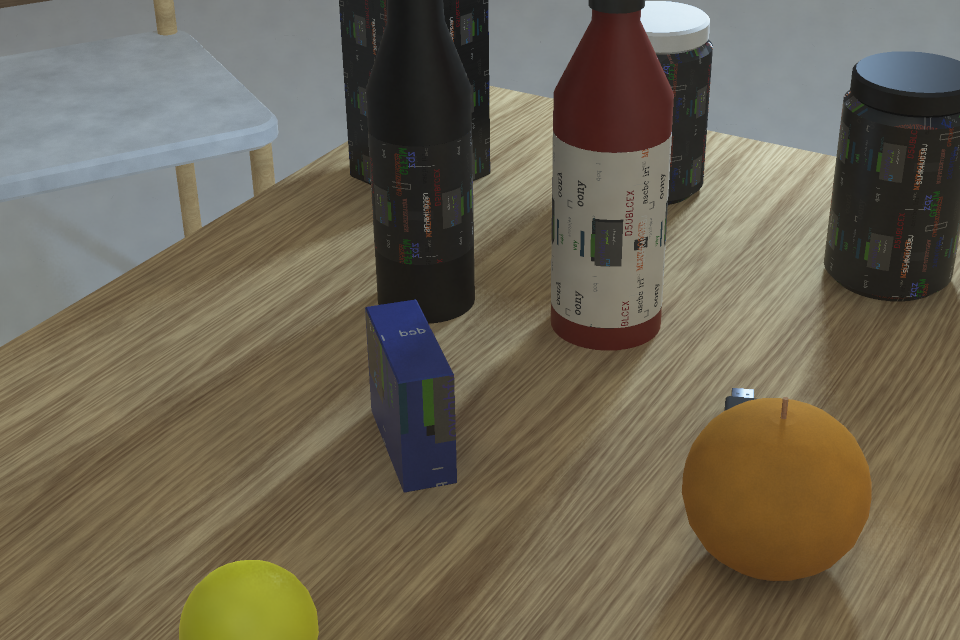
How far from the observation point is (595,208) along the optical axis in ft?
2.581

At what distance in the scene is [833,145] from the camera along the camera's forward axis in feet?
9.224

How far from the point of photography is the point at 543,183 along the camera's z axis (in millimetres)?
1030

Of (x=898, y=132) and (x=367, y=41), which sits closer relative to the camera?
(x=898, y=132)

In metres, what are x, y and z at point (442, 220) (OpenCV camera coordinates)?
(-0.022, -0.057, 0.828)

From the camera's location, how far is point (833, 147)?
2.803 m

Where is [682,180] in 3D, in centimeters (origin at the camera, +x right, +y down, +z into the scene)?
(13.9, -9.6, 98.4)

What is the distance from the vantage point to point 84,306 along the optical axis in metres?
0.884

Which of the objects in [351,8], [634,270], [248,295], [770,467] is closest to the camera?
[770,467]

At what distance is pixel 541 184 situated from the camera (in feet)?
3.374

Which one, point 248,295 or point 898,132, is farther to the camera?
point 248,295

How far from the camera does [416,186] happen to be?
0.815 meters

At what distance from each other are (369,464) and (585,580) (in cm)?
14.0

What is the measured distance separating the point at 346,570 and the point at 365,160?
426 millimetres

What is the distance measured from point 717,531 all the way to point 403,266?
0.290m

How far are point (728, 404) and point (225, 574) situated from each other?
30.4cm

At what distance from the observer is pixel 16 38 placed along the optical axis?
3428 mm
